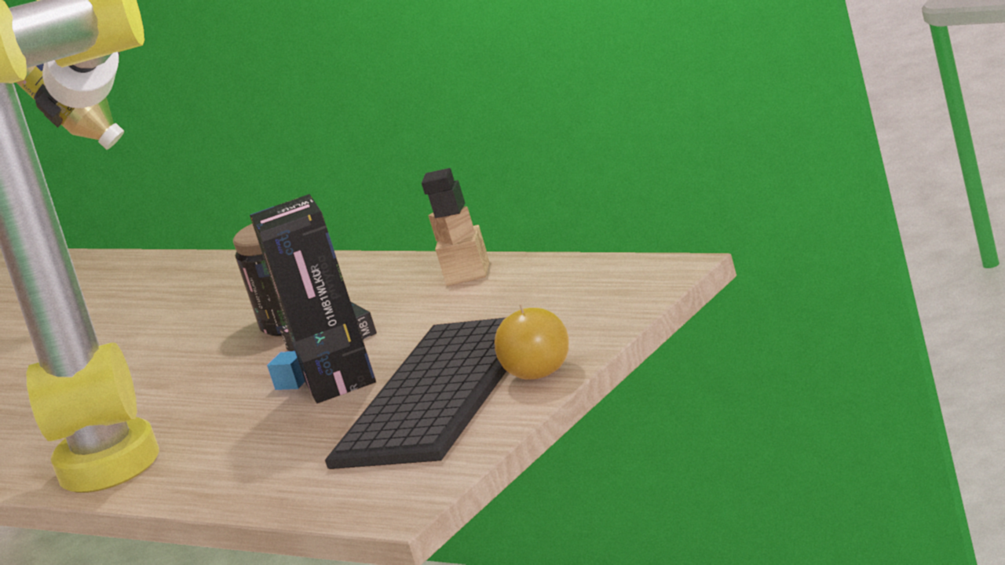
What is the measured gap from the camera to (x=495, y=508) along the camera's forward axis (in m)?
3.77

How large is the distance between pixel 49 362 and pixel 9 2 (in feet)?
4.11

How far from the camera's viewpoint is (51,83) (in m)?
2.98

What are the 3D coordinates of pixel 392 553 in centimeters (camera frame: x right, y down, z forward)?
(-10.3, 25.6, 247.2)

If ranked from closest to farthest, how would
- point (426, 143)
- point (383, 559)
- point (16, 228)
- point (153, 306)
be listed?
point (383, 559), point (16, 228), point (153, 306), point (426, 143)

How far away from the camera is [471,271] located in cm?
301.6

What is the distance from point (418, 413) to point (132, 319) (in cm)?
65.6

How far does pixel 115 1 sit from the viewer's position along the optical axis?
2.81 m

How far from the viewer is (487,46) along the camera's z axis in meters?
3.37

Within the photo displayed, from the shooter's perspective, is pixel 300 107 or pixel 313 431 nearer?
pixel 313 431

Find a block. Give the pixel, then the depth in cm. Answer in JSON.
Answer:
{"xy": [437, 181], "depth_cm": 298.3}

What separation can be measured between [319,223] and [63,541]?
5.689 feet

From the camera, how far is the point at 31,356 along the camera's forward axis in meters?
3.19

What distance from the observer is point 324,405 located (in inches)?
110.41

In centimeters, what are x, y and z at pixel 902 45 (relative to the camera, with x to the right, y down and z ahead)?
(83.5, -49.5, 545.8)

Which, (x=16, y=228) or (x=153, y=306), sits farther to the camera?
(x=153, y=306)

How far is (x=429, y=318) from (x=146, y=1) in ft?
3.15

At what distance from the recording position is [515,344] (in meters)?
2.68
